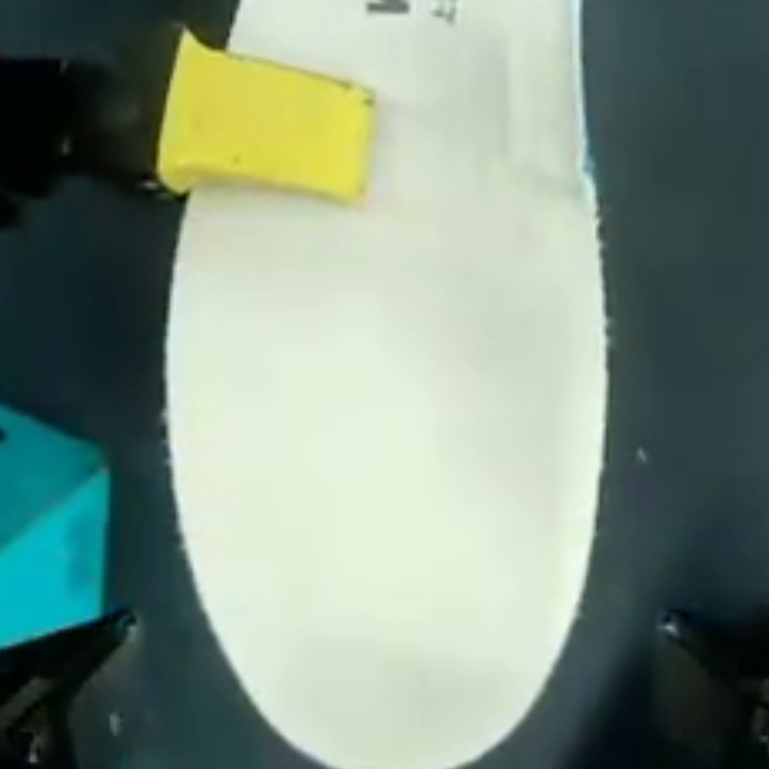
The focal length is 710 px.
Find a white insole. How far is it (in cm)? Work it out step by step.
Location: (387, 364)
Endpoints: (178, 253), (597, 253)
Apparent size = 597 - 178 = 419 px
Real size ~ 7.8 cm
Distance from the camera = focal length * real size / apparent size = 710 * 7.8 / 419 = 13.2 cm
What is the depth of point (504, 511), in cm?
13.1
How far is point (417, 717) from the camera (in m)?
0.127
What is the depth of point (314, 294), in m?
0.129
